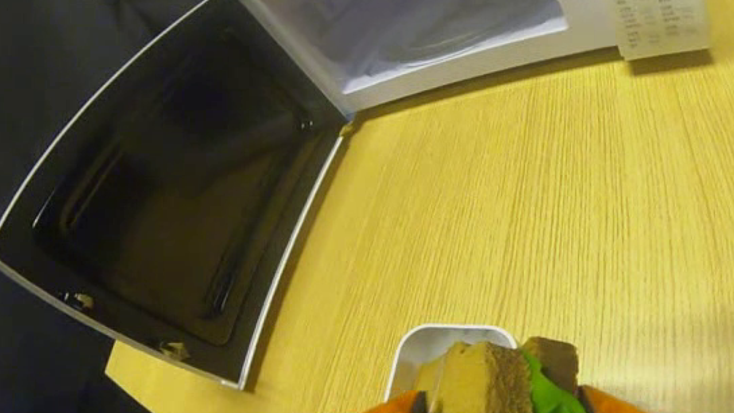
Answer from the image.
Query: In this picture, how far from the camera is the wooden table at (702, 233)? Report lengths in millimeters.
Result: 191 mm or so.
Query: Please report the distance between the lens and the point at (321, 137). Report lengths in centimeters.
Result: 47.1 cm from the camera.
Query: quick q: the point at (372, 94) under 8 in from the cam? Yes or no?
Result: no
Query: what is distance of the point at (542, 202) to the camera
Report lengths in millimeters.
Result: Close to 277 mm.
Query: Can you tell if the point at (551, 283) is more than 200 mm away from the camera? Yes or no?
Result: yes
